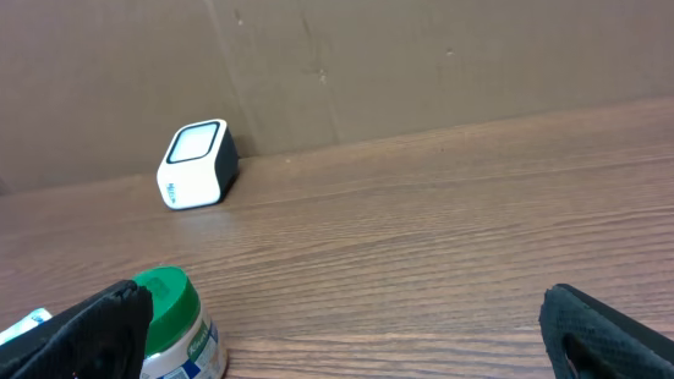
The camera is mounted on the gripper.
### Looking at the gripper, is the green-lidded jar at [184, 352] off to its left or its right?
left

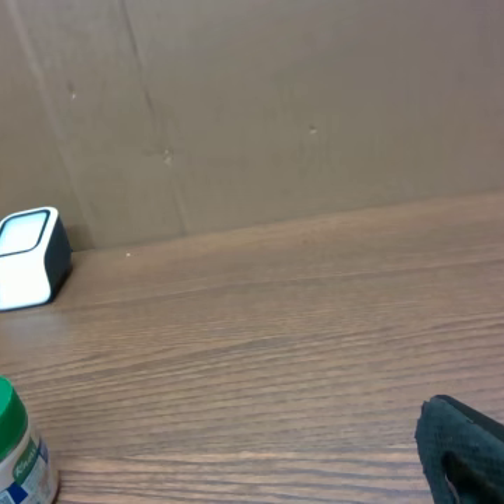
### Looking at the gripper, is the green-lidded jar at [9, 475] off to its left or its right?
left

